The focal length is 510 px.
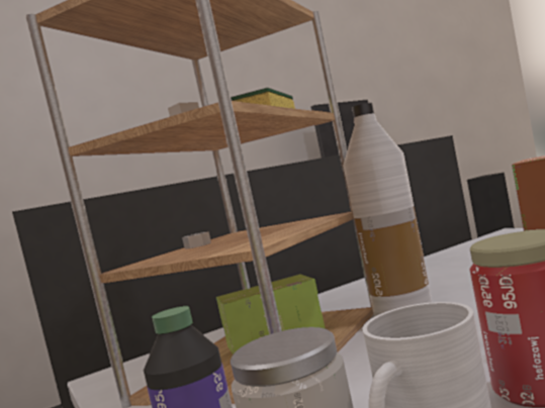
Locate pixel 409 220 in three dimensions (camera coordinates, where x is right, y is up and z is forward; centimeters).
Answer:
(19.0, -2.3, 68.9)

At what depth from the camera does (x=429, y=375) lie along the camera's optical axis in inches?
12.52

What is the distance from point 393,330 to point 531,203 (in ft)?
0.720

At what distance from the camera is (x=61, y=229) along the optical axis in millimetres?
930

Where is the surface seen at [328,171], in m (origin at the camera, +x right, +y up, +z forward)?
(0.130, 0.076, 1.180)

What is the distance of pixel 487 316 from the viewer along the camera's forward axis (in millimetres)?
400

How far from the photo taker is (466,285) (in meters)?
0.803

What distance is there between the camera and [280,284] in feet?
2.383

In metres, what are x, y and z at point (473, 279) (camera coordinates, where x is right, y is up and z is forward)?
(0.170, -0.064, 0.412)

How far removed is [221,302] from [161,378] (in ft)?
0.925

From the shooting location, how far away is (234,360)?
36.0cm

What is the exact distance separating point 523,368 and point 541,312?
0.160 ft

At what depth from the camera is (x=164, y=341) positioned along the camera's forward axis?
425mm

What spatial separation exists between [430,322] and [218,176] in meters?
0.546

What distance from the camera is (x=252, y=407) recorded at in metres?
0.337

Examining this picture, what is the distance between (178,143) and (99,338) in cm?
43.8

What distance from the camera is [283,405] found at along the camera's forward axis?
0.328 m
